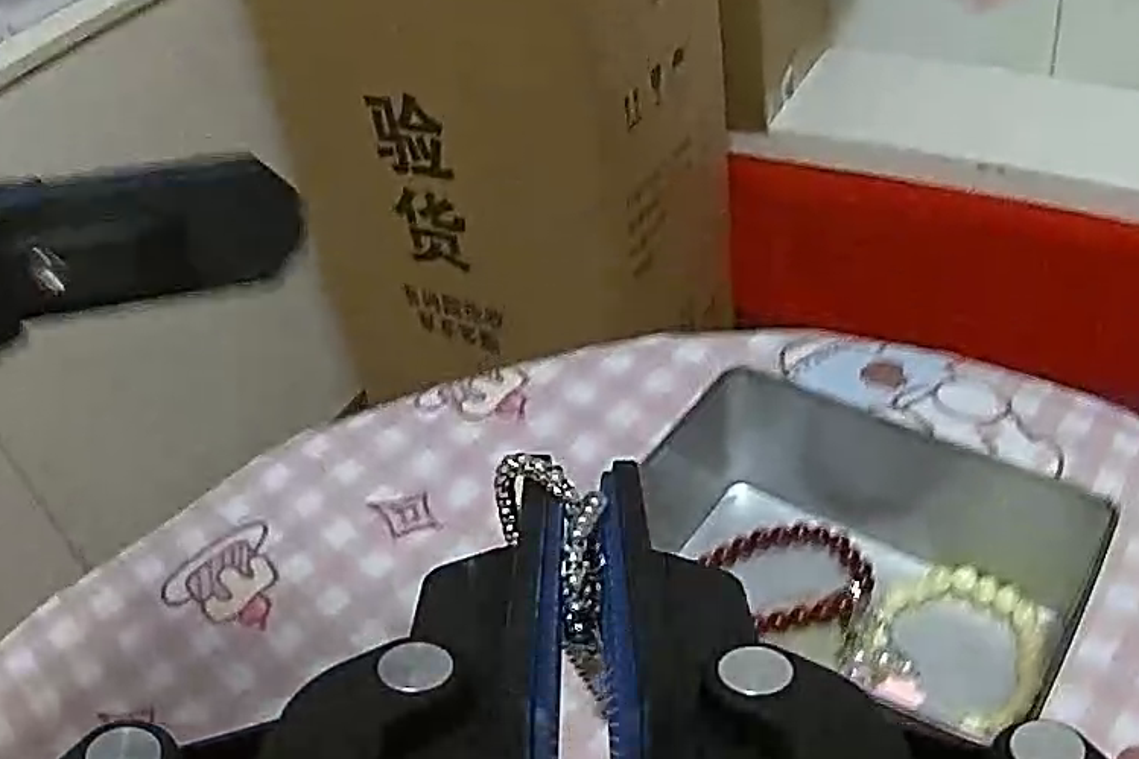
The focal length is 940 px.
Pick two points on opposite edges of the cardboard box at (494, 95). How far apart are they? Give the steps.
Actual span ≈ 51.7 cm
Endpoints: (288, 139), (718, 48)
Span in pixels = √((718 - 288)² + (139 - 48)²) = 440 px
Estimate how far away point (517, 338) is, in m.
1.081
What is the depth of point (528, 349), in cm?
108.2
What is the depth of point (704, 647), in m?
0.086
